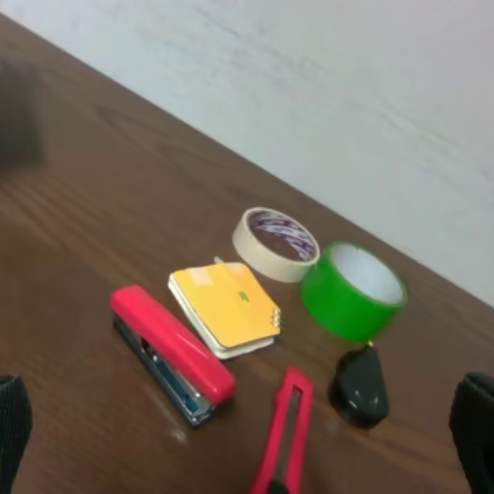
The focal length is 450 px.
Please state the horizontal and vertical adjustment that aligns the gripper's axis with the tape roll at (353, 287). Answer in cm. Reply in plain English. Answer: It's 9.8 cm right and 12.2 cm down in the gripper's frame.
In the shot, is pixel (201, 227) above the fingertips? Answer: Yes.
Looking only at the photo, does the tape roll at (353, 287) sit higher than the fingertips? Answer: Yes.
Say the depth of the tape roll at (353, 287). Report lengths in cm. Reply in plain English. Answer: Maybe 38.5 cm.
